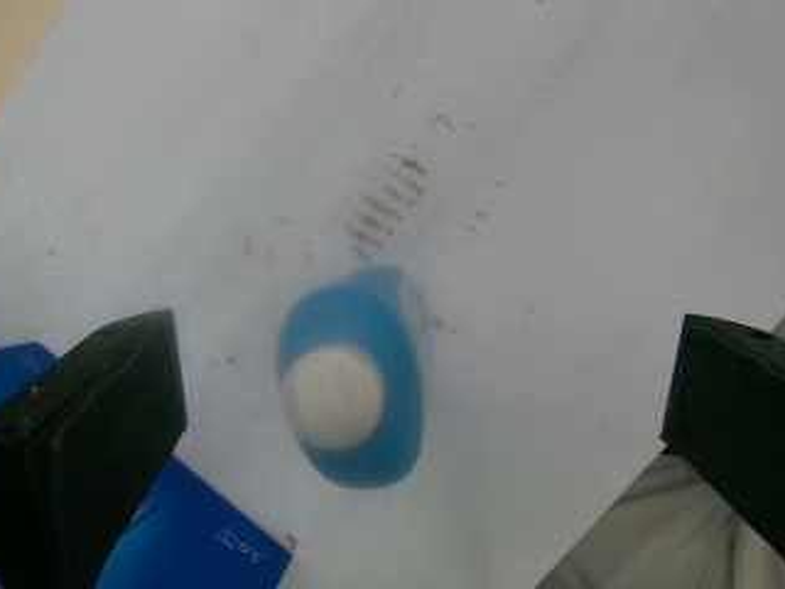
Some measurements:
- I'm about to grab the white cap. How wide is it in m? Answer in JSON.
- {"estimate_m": 0.032}
